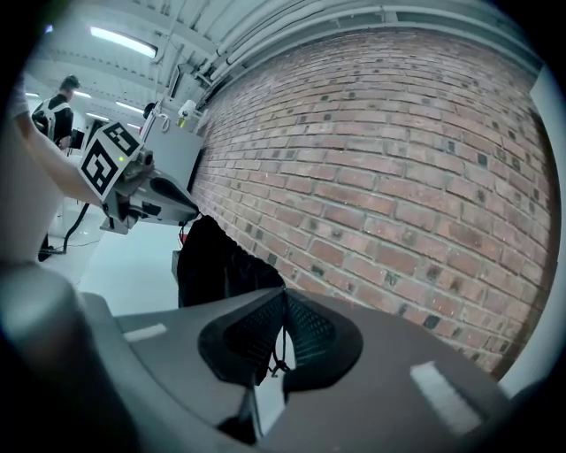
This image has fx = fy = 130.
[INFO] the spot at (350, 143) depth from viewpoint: 0.36 meters.
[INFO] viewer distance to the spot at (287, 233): 0.47 meters.
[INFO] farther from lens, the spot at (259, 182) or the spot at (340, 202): The spot at (259, 182).
